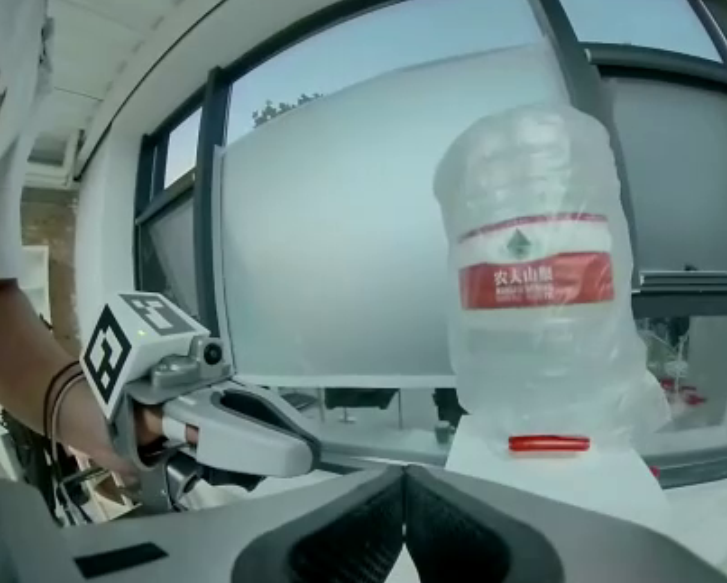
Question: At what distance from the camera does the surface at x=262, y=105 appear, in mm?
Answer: 1350

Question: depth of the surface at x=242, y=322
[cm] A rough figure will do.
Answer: 136

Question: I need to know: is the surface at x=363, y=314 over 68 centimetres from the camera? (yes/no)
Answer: Yes.

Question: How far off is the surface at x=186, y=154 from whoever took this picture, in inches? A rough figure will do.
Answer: 66

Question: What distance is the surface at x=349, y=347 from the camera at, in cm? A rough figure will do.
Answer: 107

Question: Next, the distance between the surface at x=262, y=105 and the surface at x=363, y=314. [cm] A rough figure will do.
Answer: 126

